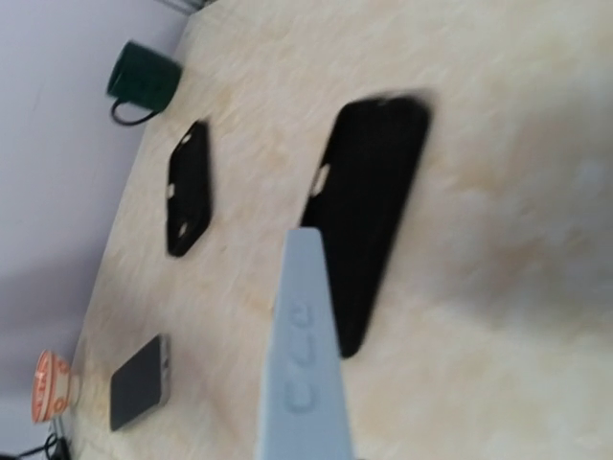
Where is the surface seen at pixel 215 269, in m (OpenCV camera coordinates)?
(-0.075, 0.034, 0.422)

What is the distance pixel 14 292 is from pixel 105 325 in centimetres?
20.8

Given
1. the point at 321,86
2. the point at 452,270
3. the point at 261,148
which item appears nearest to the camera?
the point at 452,270

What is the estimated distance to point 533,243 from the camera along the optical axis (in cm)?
19.5

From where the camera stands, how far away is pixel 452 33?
0.266m

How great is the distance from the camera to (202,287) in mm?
434

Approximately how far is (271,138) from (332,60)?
0.084 metres

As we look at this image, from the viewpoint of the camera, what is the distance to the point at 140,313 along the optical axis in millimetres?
552

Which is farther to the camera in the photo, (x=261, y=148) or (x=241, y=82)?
(x=241, y=82)

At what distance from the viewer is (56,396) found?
649 mm

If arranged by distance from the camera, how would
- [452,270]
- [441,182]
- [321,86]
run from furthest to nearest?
[321,86] > [441,182] > [452,270]

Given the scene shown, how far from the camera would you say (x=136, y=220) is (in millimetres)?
660

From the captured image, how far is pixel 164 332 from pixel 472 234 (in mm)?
355

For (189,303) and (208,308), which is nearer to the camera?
(208,308)

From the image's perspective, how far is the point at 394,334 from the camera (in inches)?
9.57

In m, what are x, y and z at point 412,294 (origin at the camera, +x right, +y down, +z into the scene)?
(0.056, 0.032, 0.242)

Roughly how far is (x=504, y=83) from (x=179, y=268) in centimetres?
36.3

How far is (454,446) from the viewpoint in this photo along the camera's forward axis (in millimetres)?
197

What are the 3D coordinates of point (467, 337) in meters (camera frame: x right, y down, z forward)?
(0.074, 0.048, 0.208)

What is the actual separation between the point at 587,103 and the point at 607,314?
91 millimetres

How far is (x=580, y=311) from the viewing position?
17.0cm

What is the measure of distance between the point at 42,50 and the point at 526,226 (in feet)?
2.482

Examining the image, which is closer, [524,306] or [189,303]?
[524,306]
